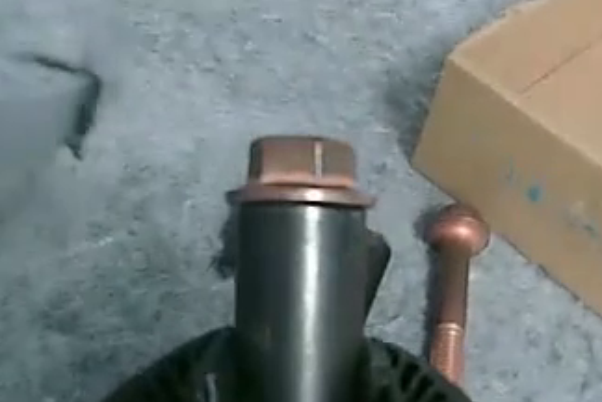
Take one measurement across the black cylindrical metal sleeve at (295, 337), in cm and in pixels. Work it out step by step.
Real span ≈ 1.8 cm
Opposite edges: (236, 337), (363, 337)
Apparent span = 363 - 236 = 127 px
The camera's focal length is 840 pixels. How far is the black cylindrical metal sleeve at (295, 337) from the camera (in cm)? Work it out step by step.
Distance = focal length × real span / apparent span = 840 × 1.8 / 127 = 11.9 cm
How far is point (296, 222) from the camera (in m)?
0.114
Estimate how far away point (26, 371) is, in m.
0.223
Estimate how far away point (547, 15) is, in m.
0.325
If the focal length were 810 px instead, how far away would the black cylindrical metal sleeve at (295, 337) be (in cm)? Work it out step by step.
Distance = focal length × real span / apparent span = 810 × 1.8 / 127 = 11.5 cm
